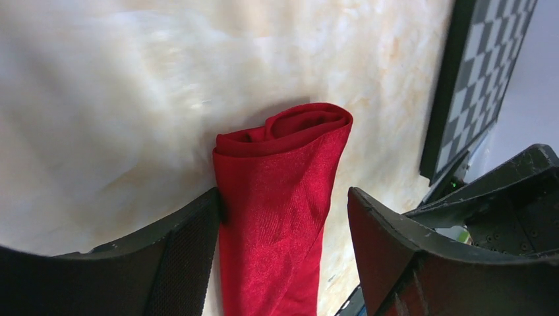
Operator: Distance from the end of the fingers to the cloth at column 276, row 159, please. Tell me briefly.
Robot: 24 mm, roughly.
